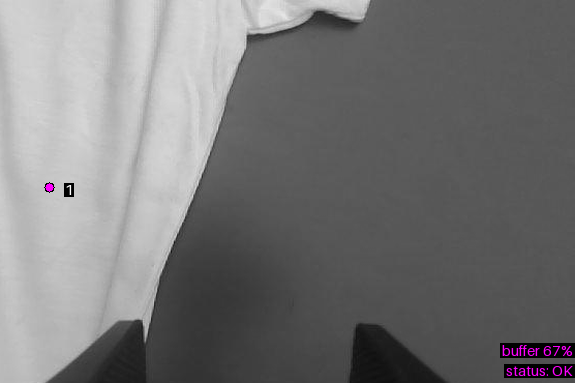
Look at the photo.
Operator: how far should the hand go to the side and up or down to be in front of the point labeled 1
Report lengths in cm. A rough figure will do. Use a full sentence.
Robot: Centering the claw on the point labeled 1 means moving it 10 centimeters to the left and 0 centimeters up.
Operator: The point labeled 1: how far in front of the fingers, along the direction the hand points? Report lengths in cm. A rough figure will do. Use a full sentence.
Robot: The along-axis distance from the fingertips to the point labeled 1 works out to 14 centimeters.
